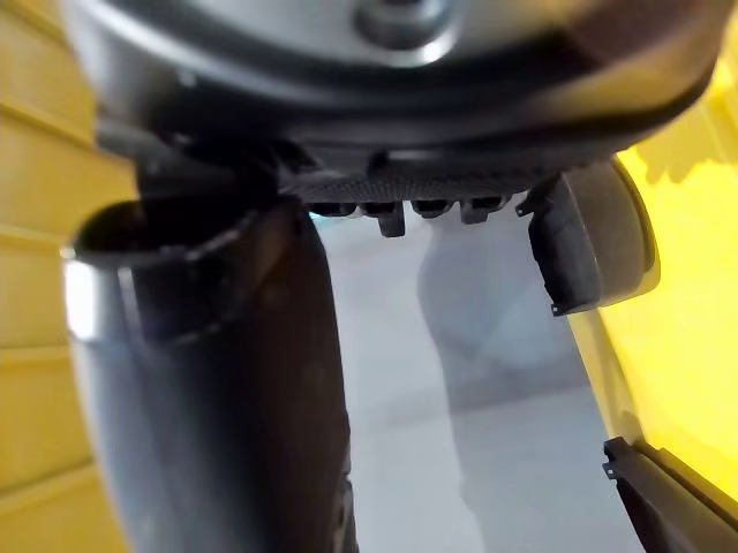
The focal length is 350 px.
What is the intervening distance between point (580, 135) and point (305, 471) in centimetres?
7.0

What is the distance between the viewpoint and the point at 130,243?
4.1cm

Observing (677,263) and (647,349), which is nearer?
(677,263)

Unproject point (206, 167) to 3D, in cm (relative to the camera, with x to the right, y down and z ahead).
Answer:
(-2.6, -1.8, 5.3)

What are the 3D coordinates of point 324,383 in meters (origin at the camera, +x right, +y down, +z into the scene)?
(-0.010, 0.018, 0.063)

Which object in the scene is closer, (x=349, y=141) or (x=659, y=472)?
(x=349, y=141)

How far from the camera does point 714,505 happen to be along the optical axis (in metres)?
0.240

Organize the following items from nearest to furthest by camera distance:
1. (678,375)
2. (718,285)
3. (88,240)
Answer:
(88,240)
(718,285)
(678,375)

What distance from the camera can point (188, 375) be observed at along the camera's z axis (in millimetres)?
42

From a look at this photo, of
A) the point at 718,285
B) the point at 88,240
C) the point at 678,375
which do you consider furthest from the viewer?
the point at 678,375

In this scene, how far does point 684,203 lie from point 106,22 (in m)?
0.269

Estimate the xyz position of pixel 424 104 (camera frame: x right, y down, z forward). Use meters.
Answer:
(0.007, -0.026, 0.049)

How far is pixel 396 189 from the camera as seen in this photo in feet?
0.237

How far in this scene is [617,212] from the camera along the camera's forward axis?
233 mm

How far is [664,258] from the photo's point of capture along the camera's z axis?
9.60 inches

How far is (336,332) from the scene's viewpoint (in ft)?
0.251

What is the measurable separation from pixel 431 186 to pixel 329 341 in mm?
37

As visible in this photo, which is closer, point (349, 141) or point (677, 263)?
point (349, 141)

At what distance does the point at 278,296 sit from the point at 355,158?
0.026 meters

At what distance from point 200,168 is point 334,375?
0.142 feet

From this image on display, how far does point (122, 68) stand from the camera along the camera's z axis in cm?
4.6

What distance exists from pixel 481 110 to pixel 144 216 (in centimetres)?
4.9

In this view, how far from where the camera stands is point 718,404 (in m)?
0.231
